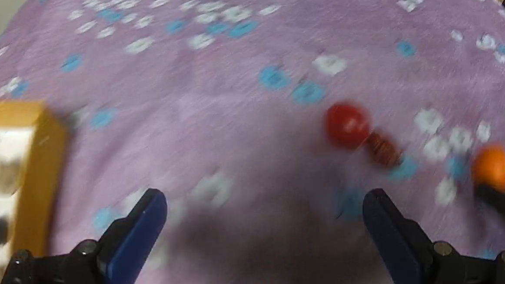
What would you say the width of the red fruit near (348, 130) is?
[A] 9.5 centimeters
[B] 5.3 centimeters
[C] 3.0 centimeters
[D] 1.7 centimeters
[C] 3.0 centimeters
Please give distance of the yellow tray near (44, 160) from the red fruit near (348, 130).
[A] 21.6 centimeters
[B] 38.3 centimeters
[A] 21.6 centimeters
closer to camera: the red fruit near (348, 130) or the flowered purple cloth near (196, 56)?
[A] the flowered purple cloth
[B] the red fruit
[B] the red fruit
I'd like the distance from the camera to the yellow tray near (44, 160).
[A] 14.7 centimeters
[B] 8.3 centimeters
[A] 14.7 centimeters
